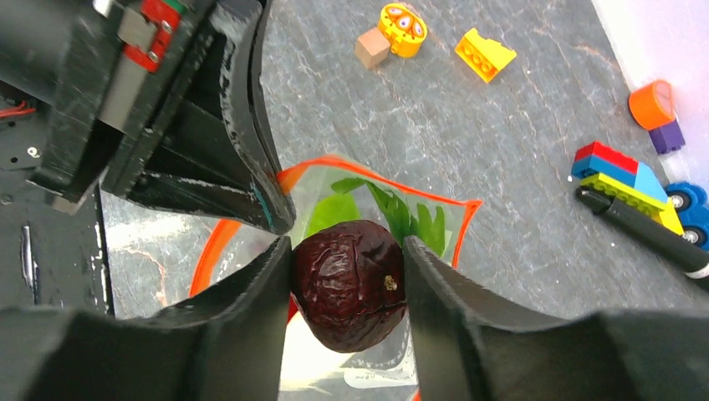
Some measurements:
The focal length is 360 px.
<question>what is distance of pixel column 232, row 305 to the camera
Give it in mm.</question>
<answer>78mm</answer>
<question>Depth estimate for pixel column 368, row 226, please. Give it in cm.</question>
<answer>15cm</answer>
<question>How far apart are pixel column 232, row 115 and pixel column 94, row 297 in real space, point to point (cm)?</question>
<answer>34cm</answer>
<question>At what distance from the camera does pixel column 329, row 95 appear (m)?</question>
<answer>0.44m</answer>
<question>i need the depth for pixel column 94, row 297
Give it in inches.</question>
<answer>14in</answer>
